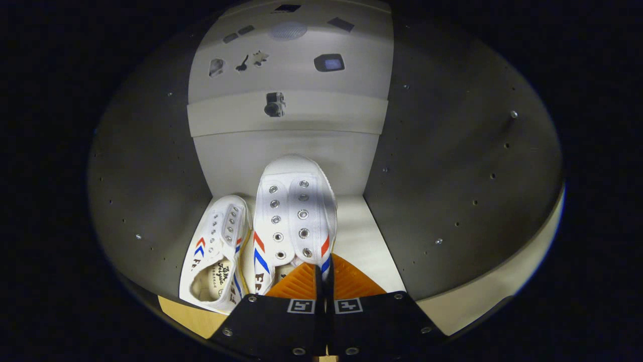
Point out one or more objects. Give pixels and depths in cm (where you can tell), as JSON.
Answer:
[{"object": "back wall", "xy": [328, 149], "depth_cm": 27.9}, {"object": "cabinet", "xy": [150, 166]}]

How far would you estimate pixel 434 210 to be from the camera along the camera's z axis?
0.510 feet

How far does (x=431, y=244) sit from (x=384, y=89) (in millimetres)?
270

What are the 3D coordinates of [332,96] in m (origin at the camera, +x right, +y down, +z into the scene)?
(0.011, -0.161, 0.219)

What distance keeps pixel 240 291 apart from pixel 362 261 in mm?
187

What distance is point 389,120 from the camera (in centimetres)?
23.5

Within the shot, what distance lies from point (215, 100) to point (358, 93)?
0.764 feet

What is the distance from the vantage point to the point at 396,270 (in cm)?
21.6

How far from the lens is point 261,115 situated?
0.222 metres

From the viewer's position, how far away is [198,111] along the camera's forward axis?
18.5 centimetres

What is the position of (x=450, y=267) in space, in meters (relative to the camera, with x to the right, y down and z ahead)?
(0.133, 0.097, 0.116)

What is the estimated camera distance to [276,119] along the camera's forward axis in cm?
23.0

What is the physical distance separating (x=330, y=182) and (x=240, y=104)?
0.772 ft

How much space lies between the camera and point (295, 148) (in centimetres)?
26.9

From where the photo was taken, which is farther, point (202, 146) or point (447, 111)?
point (202, 146)

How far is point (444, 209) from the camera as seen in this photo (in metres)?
0.141

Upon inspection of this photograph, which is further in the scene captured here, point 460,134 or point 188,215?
point 188,215

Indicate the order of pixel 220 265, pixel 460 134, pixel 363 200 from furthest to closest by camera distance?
pixel 363 200 > pixel 220 265 > pixel 460 134
